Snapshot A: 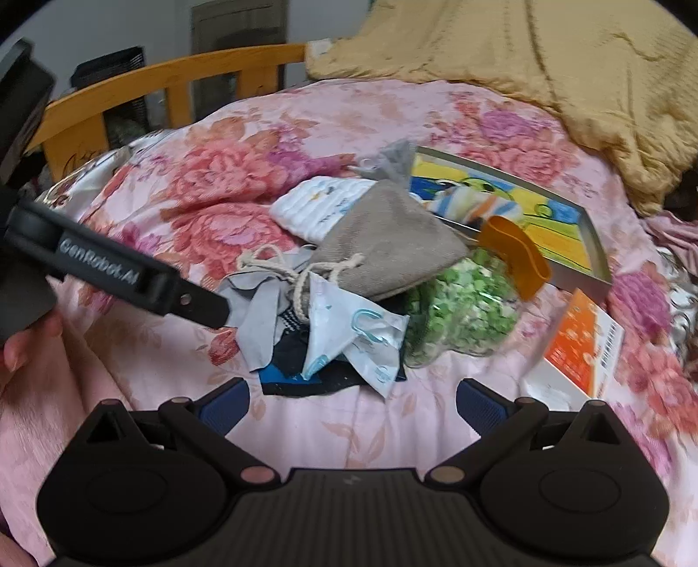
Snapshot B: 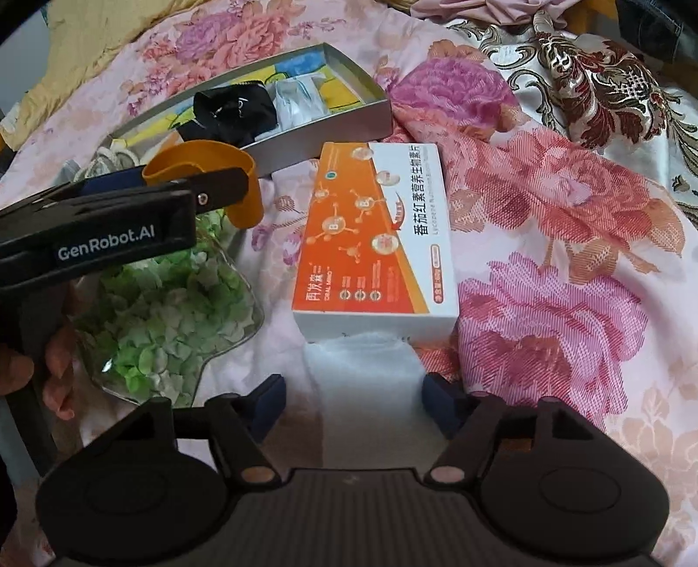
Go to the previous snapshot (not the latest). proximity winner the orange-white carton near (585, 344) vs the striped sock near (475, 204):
The orange-white carton
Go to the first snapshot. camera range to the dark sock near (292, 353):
244 millimeters
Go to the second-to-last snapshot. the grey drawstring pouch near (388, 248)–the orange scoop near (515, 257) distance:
140 millimeters
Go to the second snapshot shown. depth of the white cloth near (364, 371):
157 millimeters
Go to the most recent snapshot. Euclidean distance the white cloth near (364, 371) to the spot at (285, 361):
49 millimeters
